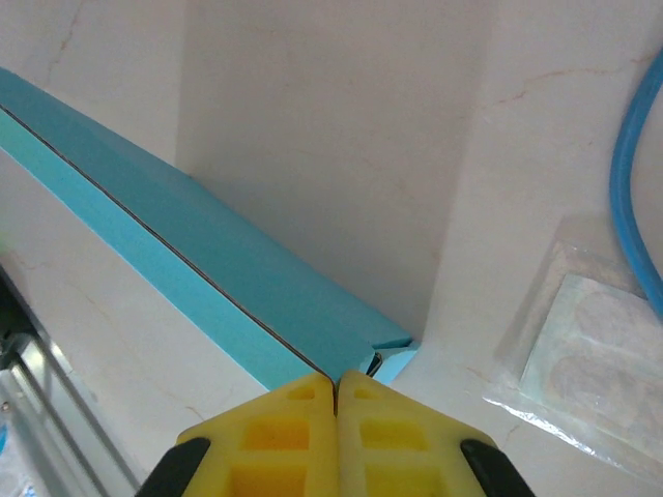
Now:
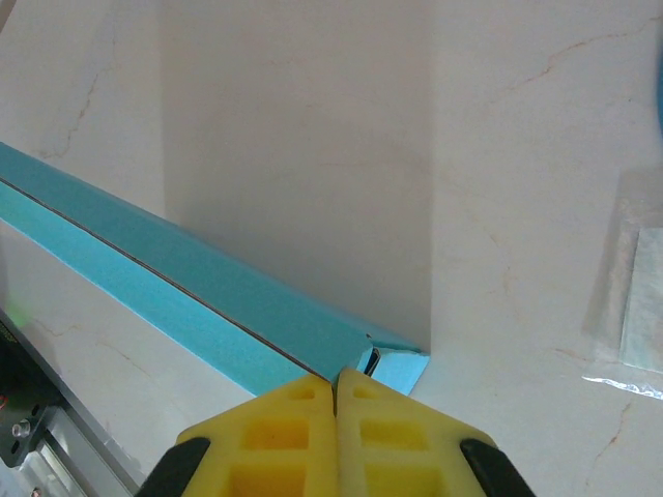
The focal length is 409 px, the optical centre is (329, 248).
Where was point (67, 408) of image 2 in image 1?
[36, 337]
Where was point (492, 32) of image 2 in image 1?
[477, 40]
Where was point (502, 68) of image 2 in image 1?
[479, 83]
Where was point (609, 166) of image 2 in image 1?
[555, 206]
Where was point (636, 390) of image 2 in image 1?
[524, 418]
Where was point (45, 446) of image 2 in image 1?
[15, 367]
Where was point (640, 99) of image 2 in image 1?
[600, 144]
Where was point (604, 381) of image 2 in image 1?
[500, 405]
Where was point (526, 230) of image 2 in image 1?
[465, 253]
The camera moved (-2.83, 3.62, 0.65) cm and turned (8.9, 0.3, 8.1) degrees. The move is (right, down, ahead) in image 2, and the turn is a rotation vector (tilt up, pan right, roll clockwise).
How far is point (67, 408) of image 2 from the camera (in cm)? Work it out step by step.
Same point in image 1: (36, 337)
Lens distortion: small
Corrected for the turn = (36, 337) rotated by (-8.9, -0.3, -8.1) degrees = (37, 451)
Parallax in y = 451 - 408 = 43 px
Pixels from centre = 451 - 248 = 203 px
Depth = (focal length · move down - pixels from centre · move ahead) / parallax = (409 · 3.62 - 203 · 0.65) / 43 = (1480.58 - 131.95) / 43 = 1348.63 / 43 = 31.4 cm
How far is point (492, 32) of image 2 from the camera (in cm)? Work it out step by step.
Same point in image 1: (477, 40)
Lens distortion: small
Corrected for the turn = (477, 40) rotated by (-8.9, -0.3, -8.1) degrees = (441, 98)
Parallax in y = 98 - 32 = 66 px
Pixels from centre = 98 - 248 = -150 px
Depth = (focal length · move down - pixels from centre · move ahead) / parallax = (409 · 3.62 - (-150) · 0.65) / 66 = (1480.58 - (-97.5)) / 66 = 1578.08 / 66 = 23.9 cm
